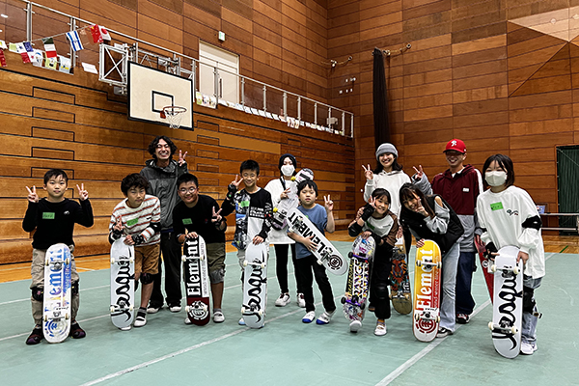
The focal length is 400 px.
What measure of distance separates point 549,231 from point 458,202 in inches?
399

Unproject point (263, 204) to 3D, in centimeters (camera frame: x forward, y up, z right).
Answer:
(371, -10, -23)

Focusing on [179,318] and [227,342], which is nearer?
[227,342]

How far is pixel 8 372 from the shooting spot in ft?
8.02

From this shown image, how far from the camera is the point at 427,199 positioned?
10.6 ft

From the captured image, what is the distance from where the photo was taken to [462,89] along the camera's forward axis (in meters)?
13.2

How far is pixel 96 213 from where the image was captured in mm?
7840

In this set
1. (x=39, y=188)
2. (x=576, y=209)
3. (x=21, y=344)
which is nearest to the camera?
(x=21, y=344)

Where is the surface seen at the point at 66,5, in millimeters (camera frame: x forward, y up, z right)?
(8438, 3919, -4664)

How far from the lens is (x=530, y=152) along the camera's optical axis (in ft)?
39.4

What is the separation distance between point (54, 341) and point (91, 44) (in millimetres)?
6441

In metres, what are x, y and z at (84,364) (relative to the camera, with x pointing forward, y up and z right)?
(2.55, -1.08, -1.29)

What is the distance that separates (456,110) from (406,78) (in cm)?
214

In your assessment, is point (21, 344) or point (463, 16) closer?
point (21, 344)

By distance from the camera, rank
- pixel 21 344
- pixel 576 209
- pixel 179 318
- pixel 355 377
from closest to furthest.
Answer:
pixel 355 377, pixel 21 344, pixel 179 318, pixel 576 209

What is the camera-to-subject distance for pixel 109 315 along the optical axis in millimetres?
3812

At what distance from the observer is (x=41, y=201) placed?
10.3 ft

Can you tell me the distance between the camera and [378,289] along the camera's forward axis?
322 cm

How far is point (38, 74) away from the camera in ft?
23.0

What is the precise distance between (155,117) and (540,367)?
7.87 m

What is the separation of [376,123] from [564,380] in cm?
1281

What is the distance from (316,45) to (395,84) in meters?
3.57
